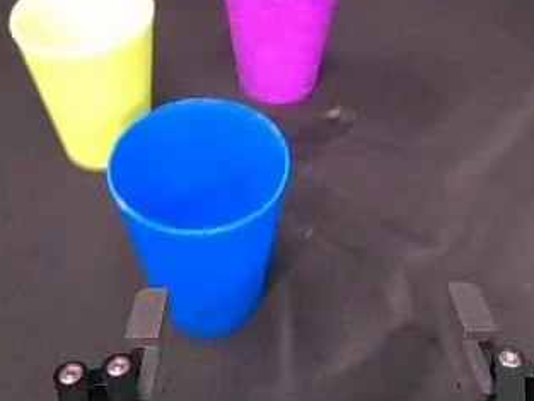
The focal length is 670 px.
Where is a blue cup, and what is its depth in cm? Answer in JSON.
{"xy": [198, 169], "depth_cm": 27.5}
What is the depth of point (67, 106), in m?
0.30
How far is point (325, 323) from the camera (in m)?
0.28
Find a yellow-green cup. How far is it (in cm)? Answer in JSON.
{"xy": [81, 24], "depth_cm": 33.1}
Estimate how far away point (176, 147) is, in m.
0.26
